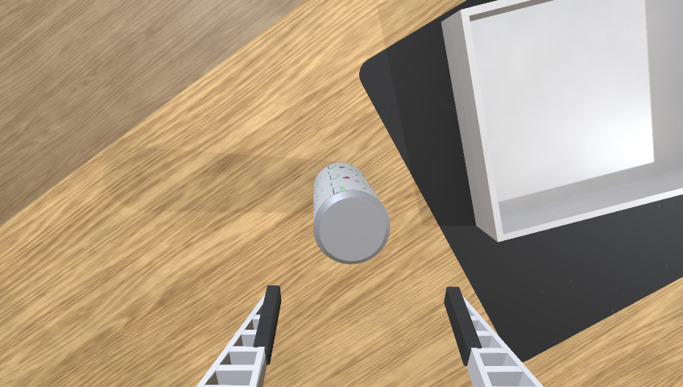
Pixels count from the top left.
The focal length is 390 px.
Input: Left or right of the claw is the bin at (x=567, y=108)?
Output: right
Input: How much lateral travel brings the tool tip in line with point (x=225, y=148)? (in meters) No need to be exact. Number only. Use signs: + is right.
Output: -0.12
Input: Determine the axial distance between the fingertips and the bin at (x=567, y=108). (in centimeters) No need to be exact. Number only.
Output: 26
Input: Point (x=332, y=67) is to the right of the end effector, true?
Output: No.
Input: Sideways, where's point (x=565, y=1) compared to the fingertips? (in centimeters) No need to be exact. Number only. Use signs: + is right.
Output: 20
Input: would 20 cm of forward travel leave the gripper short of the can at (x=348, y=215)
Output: No.
